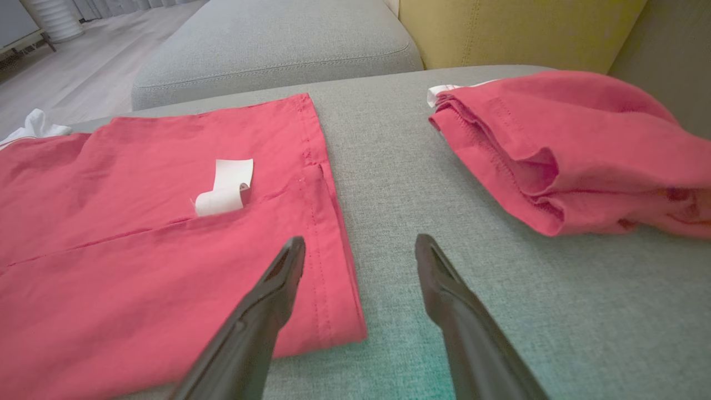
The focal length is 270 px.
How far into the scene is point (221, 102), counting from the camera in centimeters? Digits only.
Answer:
30.0
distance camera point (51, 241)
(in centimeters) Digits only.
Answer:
15.4
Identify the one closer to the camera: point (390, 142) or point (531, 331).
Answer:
point (531, 331)
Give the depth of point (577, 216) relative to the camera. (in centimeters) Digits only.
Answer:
12.0
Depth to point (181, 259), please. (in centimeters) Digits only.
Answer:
14.0
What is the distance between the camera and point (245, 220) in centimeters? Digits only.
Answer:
15.6
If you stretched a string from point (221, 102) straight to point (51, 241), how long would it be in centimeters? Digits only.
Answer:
20.7
